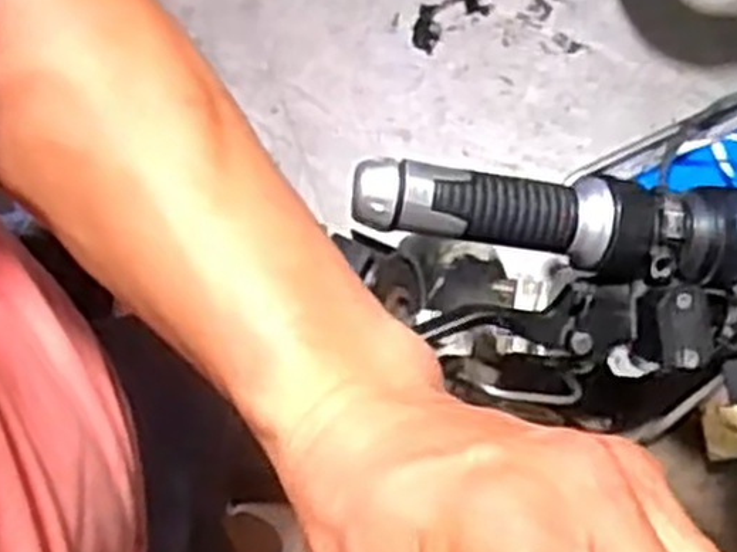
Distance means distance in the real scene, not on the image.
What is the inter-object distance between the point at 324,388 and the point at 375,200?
0.596ft

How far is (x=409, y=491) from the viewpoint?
275 mm

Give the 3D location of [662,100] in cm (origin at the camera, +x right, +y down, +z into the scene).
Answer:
(41.3, -24.8, 148.2)

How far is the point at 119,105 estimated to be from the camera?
35.7cm

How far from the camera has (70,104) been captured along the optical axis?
358 millimetres

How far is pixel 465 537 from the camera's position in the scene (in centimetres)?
25.6

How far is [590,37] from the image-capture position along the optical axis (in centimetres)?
150.8

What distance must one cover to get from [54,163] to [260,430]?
119mm

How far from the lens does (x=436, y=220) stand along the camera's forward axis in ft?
1.632

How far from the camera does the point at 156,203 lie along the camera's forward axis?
1.154 feet

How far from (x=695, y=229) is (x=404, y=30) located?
1094 millimetres

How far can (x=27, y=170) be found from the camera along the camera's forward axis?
374 mm

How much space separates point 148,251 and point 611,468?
168 mm

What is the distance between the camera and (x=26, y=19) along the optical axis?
1.182 ft

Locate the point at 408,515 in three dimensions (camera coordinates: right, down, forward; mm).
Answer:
(10, 59, 269)

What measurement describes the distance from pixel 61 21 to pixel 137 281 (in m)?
0.092

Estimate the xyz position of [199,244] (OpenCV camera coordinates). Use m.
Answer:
(-0.054, -0.010, 0.345)
